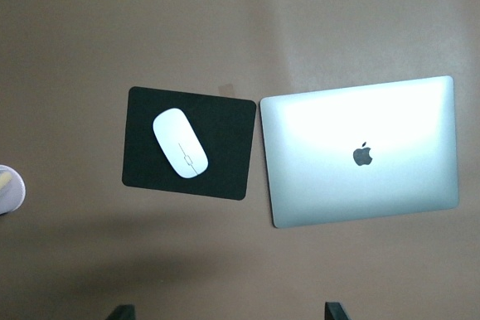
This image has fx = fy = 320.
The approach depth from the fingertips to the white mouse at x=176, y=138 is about 34.4 cm.
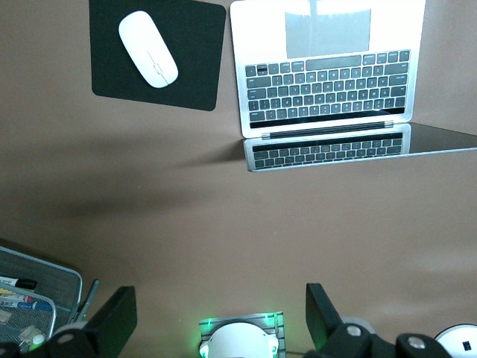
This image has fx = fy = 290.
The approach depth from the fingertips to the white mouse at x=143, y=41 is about 29.2 cm.
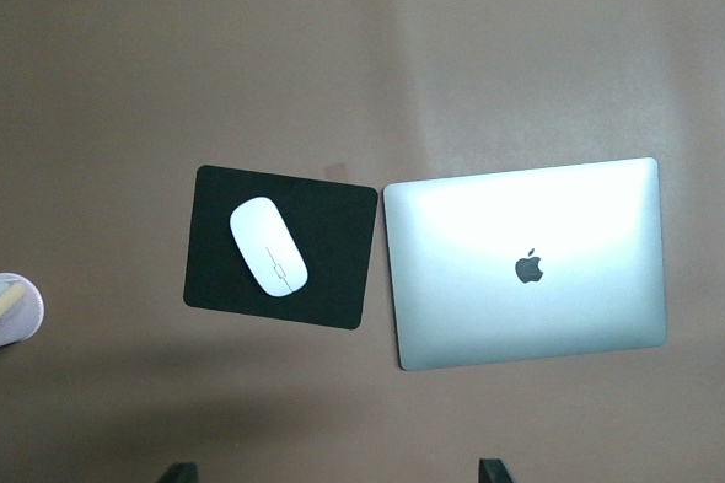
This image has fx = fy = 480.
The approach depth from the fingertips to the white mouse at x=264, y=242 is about 36.1 cm.
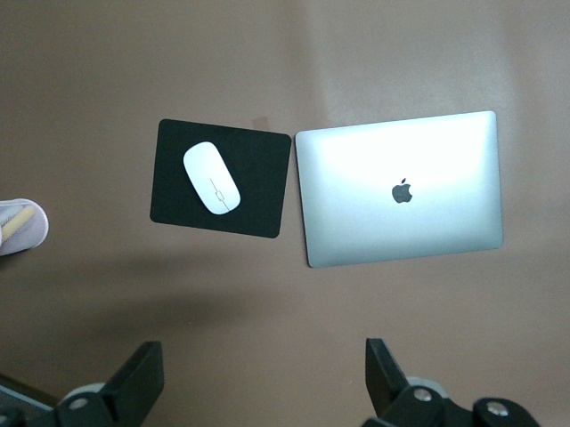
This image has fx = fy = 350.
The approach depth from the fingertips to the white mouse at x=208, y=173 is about 35.7 cm.
